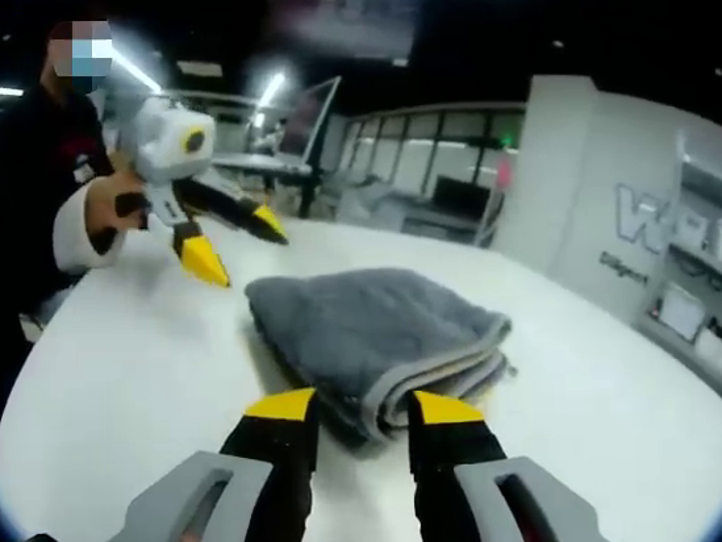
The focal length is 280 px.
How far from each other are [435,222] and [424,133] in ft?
9.347

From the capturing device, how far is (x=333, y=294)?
21.3 centimetres

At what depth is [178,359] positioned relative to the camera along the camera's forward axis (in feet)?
0.546

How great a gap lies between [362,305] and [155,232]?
18.0 cm

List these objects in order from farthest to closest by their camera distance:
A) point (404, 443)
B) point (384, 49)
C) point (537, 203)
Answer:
point (537, 203) → point (384, 49) → point (404, 443)

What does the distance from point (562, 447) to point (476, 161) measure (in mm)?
4027

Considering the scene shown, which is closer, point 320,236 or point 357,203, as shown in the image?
point 320,236

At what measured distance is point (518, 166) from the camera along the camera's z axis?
2289 mm

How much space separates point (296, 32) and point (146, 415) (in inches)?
35.85

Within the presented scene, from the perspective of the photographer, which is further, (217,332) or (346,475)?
(217,332)

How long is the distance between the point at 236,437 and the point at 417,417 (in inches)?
2.43

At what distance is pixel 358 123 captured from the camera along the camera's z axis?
217.02 inches

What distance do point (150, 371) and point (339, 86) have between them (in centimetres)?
66.4

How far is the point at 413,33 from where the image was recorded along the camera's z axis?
44.7 cm

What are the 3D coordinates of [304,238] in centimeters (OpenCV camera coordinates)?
(-10.8, -6.1, 52.6)

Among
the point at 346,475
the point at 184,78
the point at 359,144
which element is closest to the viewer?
the point at 346,475

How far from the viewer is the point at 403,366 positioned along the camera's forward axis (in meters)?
0.129

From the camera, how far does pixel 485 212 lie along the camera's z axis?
8.195 ft

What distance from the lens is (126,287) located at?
0.214 metres

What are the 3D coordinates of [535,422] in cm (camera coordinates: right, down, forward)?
(15.7, 13.6, 18.6)

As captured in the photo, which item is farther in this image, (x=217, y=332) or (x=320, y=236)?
(x=320, y=236)

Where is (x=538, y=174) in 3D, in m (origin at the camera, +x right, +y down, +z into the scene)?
(1.663, -0.891, 2.116)

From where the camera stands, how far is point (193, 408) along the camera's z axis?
0.135 meters
